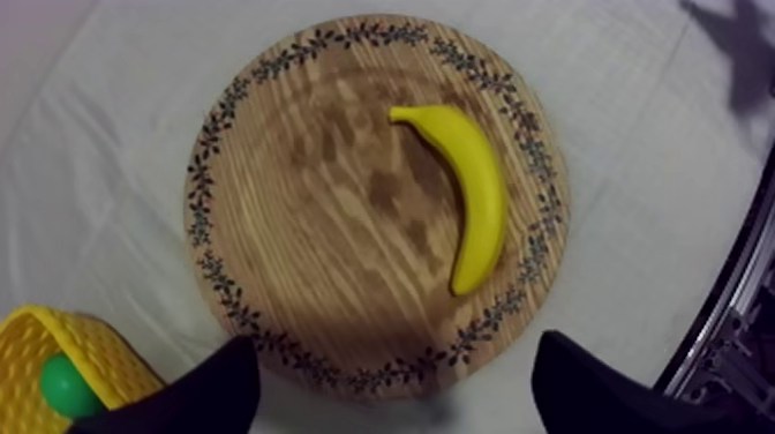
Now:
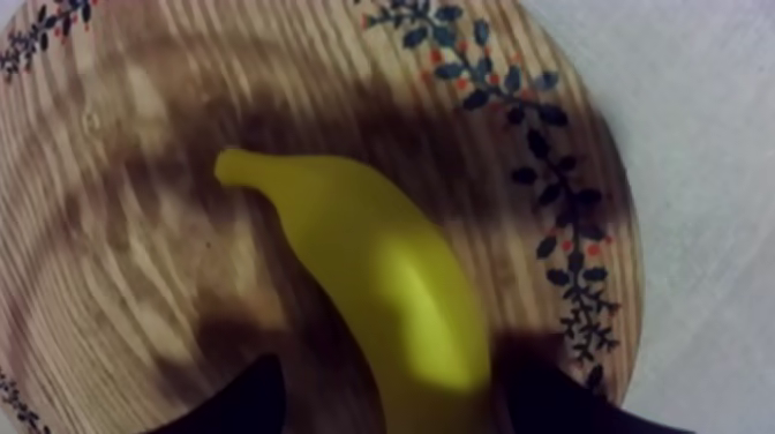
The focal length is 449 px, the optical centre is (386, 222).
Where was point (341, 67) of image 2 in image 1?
[434, 79]
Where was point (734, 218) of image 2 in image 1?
[606, 124]
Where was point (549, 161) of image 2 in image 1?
[512, 104]
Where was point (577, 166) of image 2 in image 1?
[523, 104]
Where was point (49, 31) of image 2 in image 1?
[290, 61]
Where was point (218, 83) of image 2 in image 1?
[382, 87]
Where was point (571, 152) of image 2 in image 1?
[519, 100]
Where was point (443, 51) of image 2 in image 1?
[470, 70]
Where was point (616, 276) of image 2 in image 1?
[549, 144]
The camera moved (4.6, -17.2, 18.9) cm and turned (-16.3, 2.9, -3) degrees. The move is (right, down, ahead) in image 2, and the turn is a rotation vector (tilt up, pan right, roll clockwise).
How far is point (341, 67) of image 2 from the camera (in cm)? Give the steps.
Same point in image 1: (434, 79)
Lens distortion: small
Without the rotation = (434, 79) rotated by (16.3, -2.9, 3) degrees = (428, -77)
Parallax in y = -77 - 67 = -144 px
Pixels from centre = -77 - 222 = -299 px
Depth = (focal length * move down - pixels from centre * move ahead) / parallax = (449 * (-17.2) - (-299) * 18.9) / (-144) = (-7722.8 - (-5651.1)) / (-144) = -2071.7 / (-144) = 14.4 cm
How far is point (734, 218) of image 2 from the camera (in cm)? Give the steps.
Same point in image 1: (606, 124)
Lens distortion: too large to triangulate
Estimated depth: about 13.8 cm
